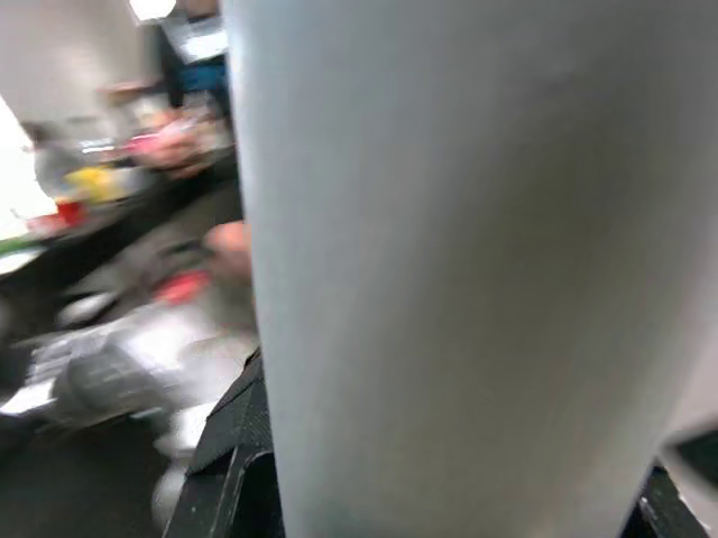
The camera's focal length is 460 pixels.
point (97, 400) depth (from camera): 12 in.
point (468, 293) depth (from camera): 2 in.
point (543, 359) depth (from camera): 2 in.
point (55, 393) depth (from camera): 12 in.
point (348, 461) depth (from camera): 2 in.
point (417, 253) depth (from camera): 2 in.
